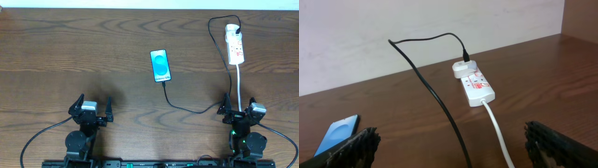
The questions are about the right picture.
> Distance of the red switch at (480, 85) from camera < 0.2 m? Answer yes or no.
no
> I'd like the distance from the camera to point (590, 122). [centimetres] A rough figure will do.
26 cm
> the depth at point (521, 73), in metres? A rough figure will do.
0.44 m
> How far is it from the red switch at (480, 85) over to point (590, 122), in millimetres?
214 mm
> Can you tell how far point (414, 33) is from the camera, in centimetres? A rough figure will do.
56 cm
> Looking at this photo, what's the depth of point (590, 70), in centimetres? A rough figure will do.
39 cm
